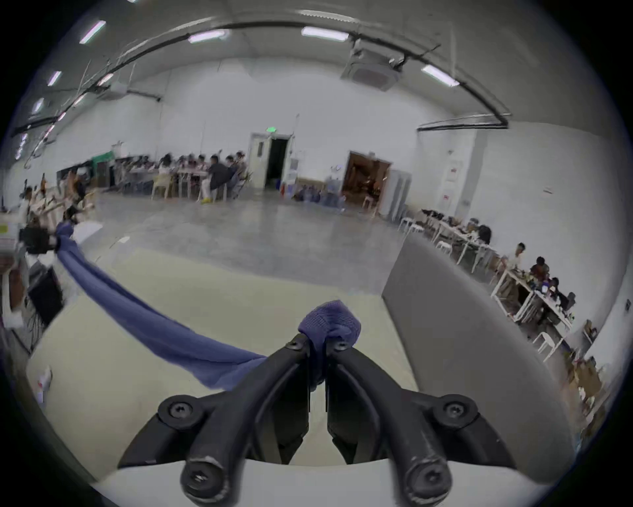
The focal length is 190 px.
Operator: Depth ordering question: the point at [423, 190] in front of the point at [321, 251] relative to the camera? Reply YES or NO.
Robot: NO
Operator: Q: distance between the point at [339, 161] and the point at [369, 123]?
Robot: 182 cm
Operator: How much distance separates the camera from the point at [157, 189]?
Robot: 405 cm
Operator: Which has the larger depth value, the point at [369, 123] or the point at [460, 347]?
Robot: the point at [369, 123]
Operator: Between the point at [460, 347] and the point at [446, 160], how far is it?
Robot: 823 cm
